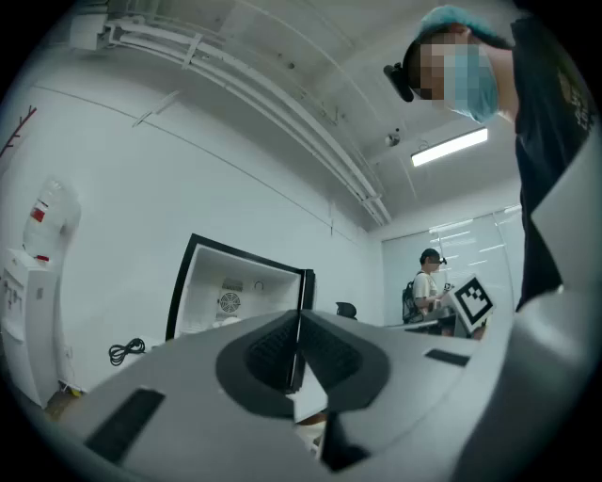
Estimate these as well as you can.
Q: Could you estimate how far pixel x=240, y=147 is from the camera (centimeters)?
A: 123.5 cm.
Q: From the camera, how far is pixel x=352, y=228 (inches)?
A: 98.3 in.
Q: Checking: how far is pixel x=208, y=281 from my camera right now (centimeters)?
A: 48.9 cm.
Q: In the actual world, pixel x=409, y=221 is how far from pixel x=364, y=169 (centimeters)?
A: 137.3 cm.
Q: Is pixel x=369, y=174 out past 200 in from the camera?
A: No.
